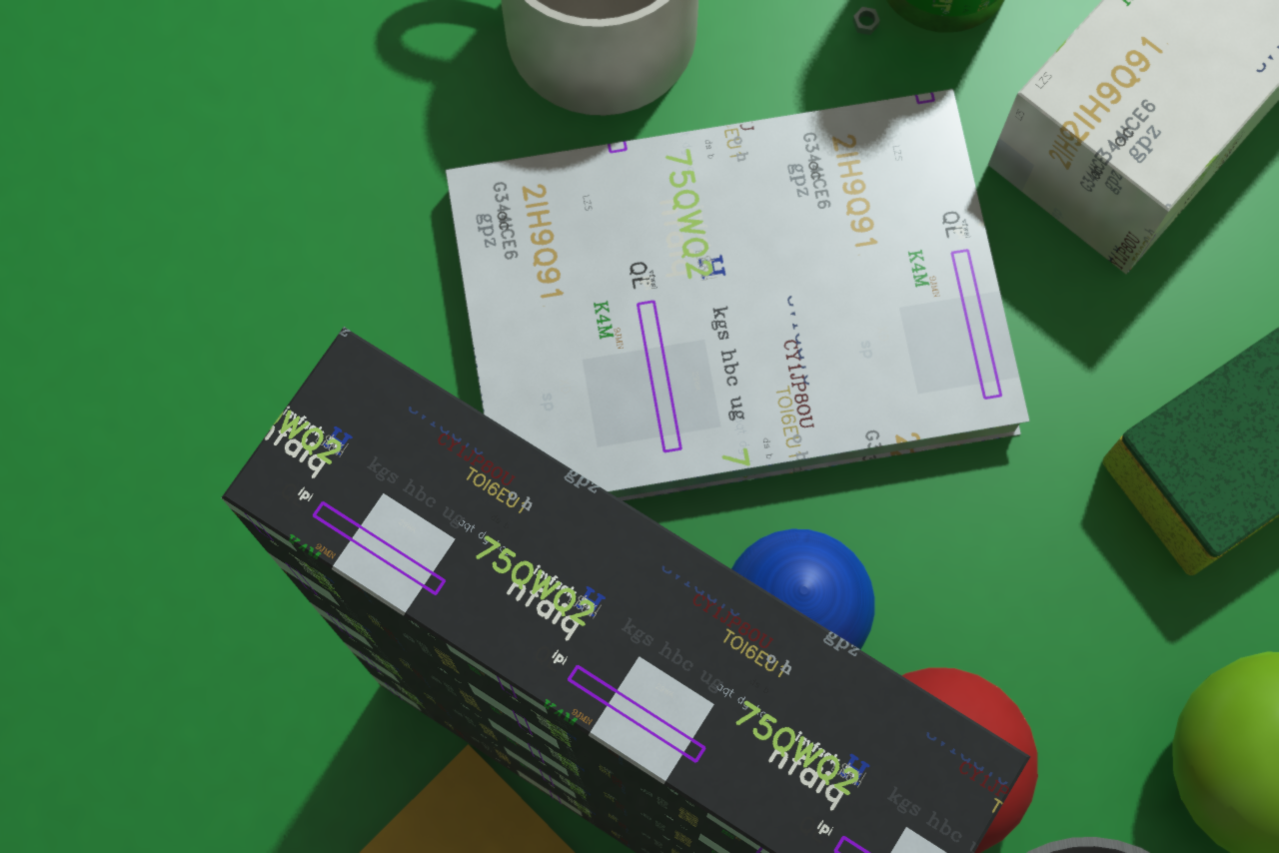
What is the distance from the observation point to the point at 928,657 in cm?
79.1

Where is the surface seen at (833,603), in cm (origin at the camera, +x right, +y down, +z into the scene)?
(7.0, 6.4, 74.2)

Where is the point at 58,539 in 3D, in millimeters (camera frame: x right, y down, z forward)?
(-227, 44, 804)

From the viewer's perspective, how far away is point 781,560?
0.747 metres

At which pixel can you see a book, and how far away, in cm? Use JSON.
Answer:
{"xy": [739, 298], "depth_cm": 80.9}

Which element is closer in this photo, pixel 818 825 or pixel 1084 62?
pixel 818 825

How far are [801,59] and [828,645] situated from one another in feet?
1.410

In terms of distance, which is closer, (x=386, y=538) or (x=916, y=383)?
(x=386, y=538)

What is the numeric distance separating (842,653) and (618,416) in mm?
326

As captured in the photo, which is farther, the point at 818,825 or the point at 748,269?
the point at 748,269

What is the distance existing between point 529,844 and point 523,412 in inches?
6.46

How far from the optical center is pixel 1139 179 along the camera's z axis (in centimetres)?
76.8

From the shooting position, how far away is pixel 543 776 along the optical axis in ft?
2.291

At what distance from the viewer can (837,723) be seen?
1.560ft

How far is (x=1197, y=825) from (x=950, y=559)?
0.443 feet

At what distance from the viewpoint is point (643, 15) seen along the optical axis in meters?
0.775

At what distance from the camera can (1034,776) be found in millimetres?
734

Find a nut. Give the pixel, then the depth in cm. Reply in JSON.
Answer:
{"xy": [867, 13], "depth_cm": 86.0}

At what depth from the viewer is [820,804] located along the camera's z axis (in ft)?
1.544
